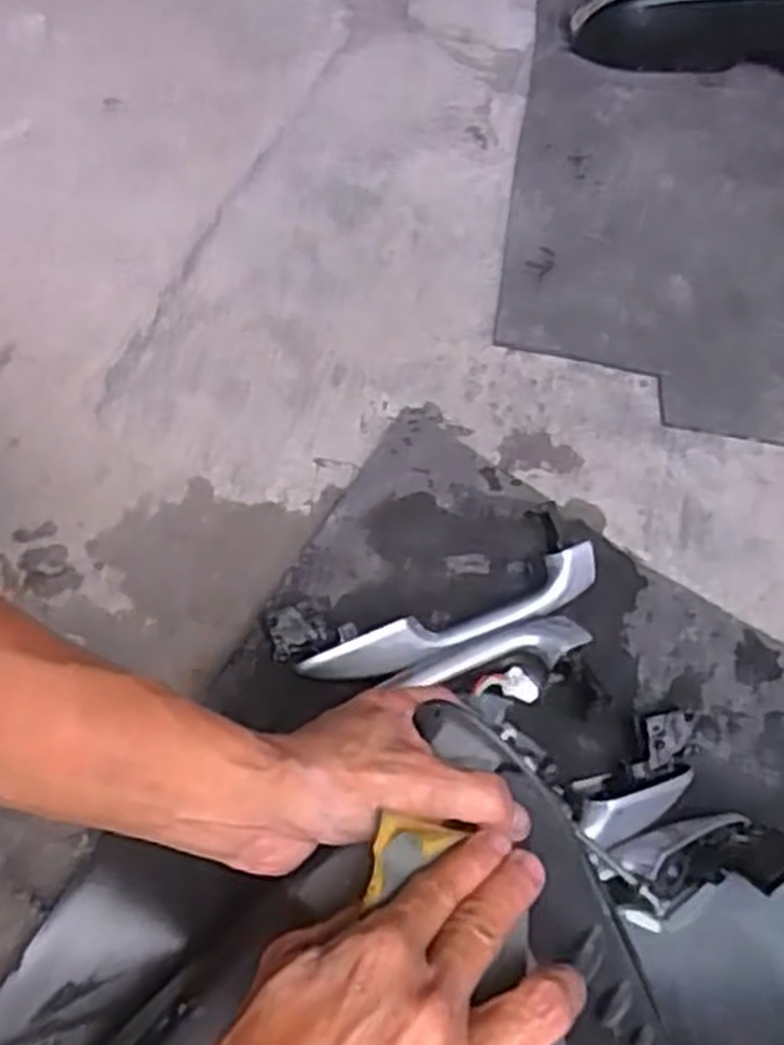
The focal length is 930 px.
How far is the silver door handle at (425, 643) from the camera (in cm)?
59.7
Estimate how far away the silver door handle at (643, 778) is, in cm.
55.0
